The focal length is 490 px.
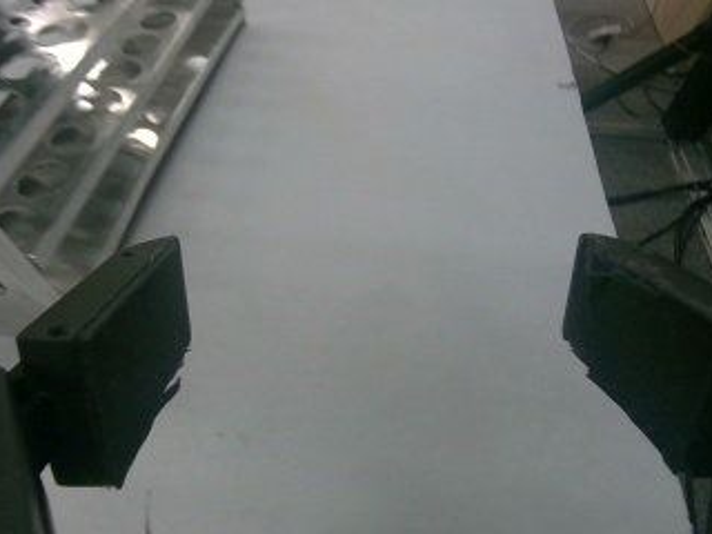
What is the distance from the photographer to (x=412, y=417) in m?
0.161

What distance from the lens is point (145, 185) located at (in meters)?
0.217

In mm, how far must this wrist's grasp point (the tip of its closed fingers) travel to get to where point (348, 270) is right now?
86

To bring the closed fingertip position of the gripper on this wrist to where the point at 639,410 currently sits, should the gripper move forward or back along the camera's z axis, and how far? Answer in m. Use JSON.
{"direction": "back", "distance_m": 0.032}

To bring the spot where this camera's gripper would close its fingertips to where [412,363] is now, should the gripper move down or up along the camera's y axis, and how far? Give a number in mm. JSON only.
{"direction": "down", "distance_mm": 28}

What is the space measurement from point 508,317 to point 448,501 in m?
0.071

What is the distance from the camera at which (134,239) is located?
20.8 centimetres

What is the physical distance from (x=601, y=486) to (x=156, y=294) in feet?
0.464

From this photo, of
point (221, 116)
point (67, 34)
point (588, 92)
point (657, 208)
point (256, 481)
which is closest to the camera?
point (256, 481)

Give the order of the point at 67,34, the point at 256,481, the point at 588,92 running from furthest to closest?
the point at 588,92, the point at 67,34, the point at 256,481

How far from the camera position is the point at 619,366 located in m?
0.084

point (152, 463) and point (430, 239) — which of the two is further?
point (430, 239)

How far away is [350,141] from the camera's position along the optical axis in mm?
249

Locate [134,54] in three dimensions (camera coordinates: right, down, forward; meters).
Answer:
(-0.104, -0.099, 0.222)

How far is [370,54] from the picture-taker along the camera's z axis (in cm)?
29.8

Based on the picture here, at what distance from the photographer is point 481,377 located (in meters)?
0.170

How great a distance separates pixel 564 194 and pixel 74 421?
215 mm

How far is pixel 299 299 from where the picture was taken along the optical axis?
19.0cm

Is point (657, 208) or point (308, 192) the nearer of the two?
point (308, 192)

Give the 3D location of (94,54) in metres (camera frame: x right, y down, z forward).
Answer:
(-0.094, -0.076, 0.170)

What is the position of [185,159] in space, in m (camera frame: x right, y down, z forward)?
(-0.086, -0.054, 0.241)

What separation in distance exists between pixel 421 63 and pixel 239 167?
0.134 metres

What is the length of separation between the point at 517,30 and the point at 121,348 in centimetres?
32.3

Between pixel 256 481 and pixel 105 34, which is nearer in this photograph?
pixel 256 481

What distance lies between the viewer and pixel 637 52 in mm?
1575

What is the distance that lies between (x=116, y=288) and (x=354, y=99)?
8.73 inches

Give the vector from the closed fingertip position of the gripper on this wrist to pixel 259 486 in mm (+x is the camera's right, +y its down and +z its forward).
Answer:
(-35, 61, 35)
